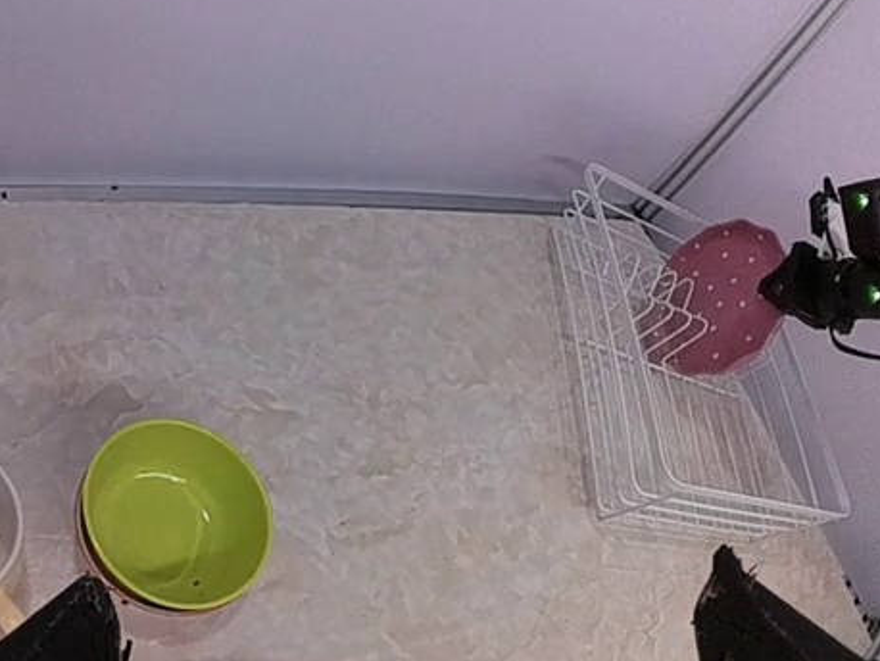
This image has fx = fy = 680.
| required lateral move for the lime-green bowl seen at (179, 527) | left |
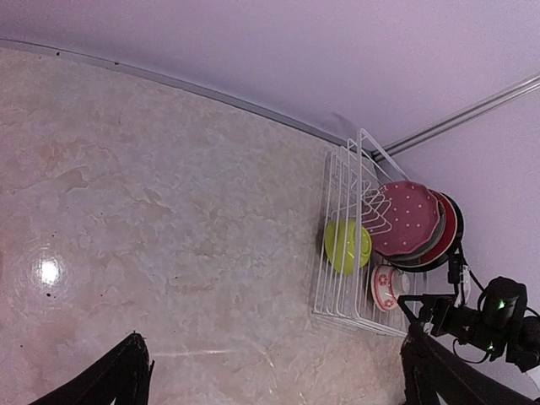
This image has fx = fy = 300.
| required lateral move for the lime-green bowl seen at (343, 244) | right |
